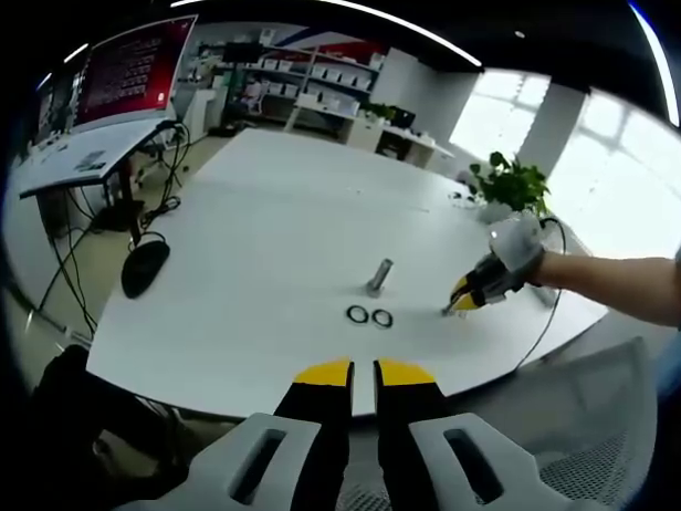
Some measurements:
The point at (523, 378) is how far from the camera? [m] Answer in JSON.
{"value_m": 0.310}
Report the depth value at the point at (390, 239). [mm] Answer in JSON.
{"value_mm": 541}
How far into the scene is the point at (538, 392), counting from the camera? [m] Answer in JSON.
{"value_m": 0.285}
